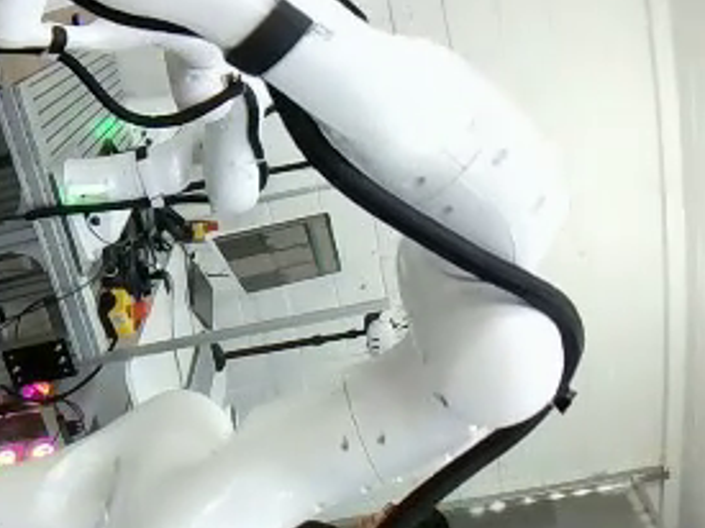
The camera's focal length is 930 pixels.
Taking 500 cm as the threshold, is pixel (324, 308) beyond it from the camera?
nope
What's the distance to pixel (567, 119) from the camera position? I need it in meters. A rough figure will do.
3.36 m
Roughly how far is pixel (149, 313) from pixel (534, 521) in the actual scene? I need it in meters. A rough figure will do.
2.59 m
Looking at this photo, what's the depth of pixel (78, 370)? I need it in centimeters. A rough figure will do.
191 cm
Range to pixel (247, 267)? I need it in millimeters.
3057 mm
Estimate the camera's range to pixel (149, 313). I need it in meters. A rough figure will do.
2.17 m
